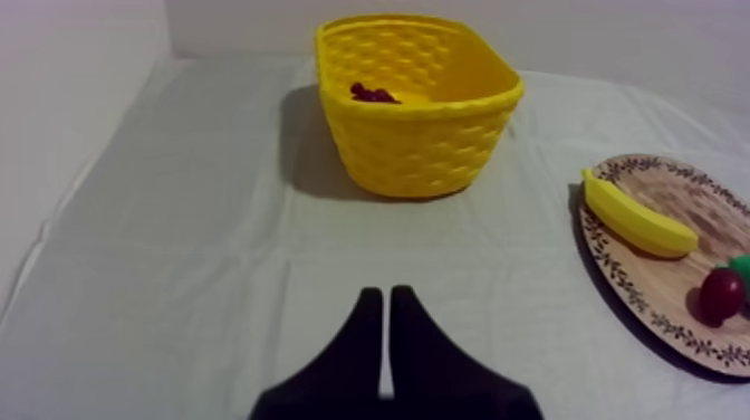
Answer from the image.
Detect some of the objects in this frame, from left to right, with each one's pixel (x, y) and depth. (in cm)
yellow basket: [458, 96], 51.3 cm
yellow banana: [656, 234], 35.8 cm
round wooden plate: [662, 294], 33.9 cm
dark red fruit: [722, 292], 29.6 cm

